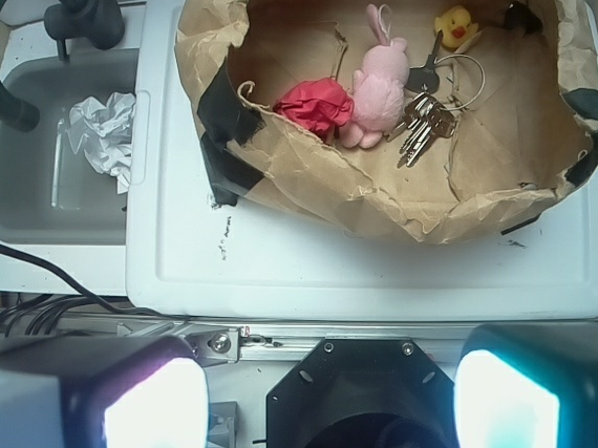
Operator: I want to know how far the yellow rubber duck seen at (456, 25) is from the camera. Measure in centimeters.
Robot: 27.0 cm
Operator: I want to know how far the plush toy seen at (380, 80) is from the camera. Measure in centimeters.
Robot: 25.6 cm
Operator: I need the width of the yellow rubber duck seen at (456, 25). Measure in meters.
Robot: 0.025 m
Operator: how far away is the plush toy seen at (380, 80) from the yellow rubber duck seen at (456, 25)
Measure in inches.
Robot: 3.4 in
